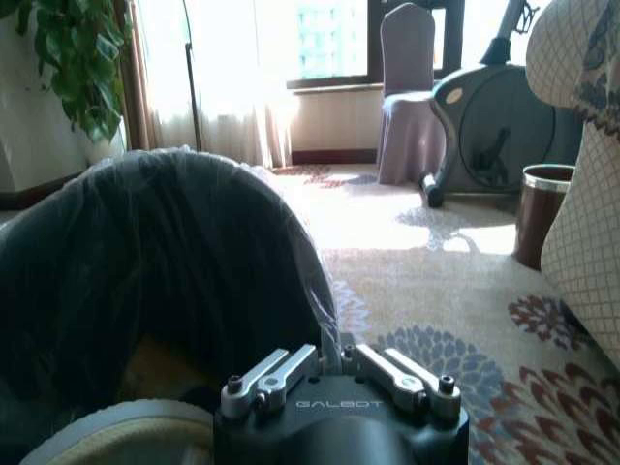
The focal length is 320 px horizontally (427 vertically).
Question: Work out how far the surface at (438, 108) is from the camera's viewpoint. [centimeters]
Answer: approximately 170.8 cm

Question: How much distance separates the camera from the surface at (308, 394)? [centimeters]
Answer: approximately 13.6 cm

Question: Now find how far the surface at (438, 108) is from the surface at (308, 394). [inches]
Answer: approximately 71.3 in

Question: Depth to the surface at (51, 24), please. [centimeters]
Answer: approximately 197.2 cm

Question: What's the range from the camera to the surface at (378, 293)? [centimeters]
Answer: approximately 108.8 cm

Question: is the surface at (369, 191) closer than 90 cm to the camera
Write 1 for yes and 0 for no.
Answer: 0

